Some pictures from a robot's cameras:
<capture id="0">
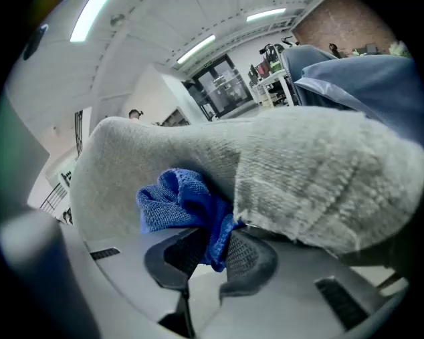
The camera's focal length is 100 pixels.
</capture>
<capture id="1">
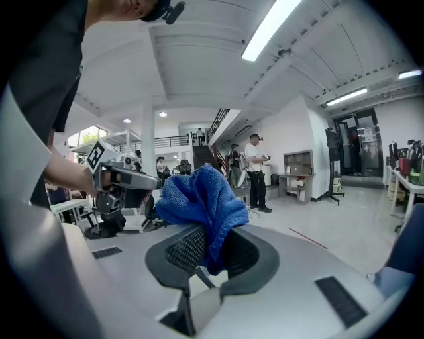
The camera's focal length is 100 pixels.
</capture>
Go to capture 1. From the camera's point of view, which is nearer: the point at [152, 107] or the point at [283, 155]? The point at [152, 107]
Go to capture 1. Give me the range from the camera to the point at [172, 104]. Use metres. 2.06 metres
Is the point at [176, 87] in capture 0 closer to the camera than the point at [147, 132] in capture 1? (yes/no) No
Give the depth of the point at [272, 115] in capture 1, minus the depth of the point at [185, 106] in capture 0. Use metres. 0.64 metres
